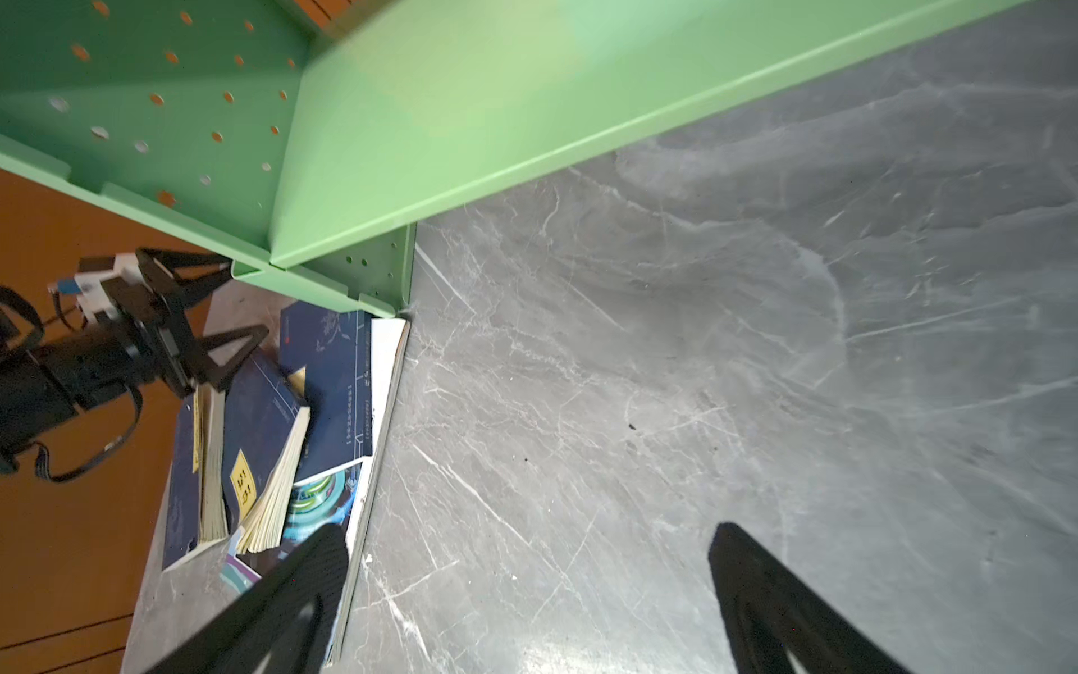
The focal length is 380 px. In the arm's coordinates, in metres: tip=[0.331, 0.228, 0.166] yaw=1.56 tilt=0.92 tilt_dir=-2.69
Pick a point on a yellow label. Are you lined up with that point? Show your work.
Yellow label: at (241, 471)
Going straight down, the gripper lands at: (652, 496)
Gap right in the picture ≈ -0.404 m
Gap up in the picture ≈ 0.010 m
Picture right, in the arm's axes = (cos(yaw), sin(yaw)) = (cos(1.56), sin(1.56)) = (0.011, 1.000)
Picture up, in the arm's axes = (-sin(yaw), cos(yaw)) = (-1.000, 0.011)
Move = gap right × picture right + gap up × picture up = -0.404 × (0.011, 1.000) + 0.010 × (-1.000, 0.011) = (-0.014, -0.404) m
Target = tip + move = (0.331, 0.228) + (-0.014, -0.404) = (0.317, -0.176) m
Distance to move = √((-0.014)² + (-0.404)²) = 0.404 m
Lined up (within 0.02 m)? 0.404 ≥ 0.02, so no
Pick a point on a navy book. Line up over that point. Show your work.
Navy book: at (323, 338)
Going straight down, the gripper lands at: (652, 496)
Gap right in the picture ≈ -0.306 m
Gap up in the picture ≈ 0.130 m
Picture right, in the arm's axes = (cos(yaw), sin(yaw)) = (cos(1.56), sin(1.56)) = (0.011, 1.000)
Picture up, in the arm's axes = (-sin(yaw), cos(yaw)) = (-1.000, 0.011)
Move = gap right × picture right + gap up × picture up = -0.306 × (0.011, 1.000) + 0.130 × (-1.000, 0.011) = (-0.133, -0.305) m
Target = tip + move = (0.331, 0.228) + (-0.133, -0.305) = (0.198, -0.077) m
Distance to move = √((-0.133)² + (-0.305)²) = 0.333 m
Lined up already (within 0.02 m)? 0.333 ≥ 0.02, so no
